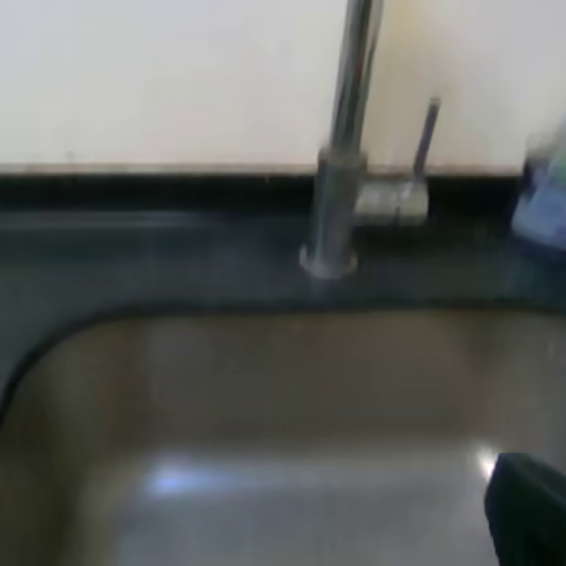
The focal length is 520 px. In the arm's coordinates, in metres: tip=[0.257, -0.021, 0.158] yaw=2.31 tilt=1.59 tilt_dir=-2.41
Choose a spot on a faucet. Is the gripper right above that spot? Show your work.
Faucet: pixel (354, 202)
Spot straight below the gripper: below the image
Gap right in the image ≈ 0.063 m
Gap up in the image ≈ 0.285 m
Image right, in the arm's axes = (cos(yaw), sin(yaw)) = (cos(2.31), sin(2.31)) = (-0.674, 0.739)
Image up, in the arm's axes = (-sin(yaw), cos(yaw)) = (-0.739, -0.674)
Move = gap right * image right + gap up * image up = 0.063 * (-0.674, 0.739) + 0.285 * (-0.739, -0.674) = (-0.253, -0.146) m
Target = tip + move = (0.257, -0.021) + (-0.253, -0.146) = (0.004, -0.167) m
Length of the move = sqrt((-0.253)^2 + (-0.146)^2) = 0.292 m
Lined up (within 0.02 m)? 0.292 >= 0.02, so no
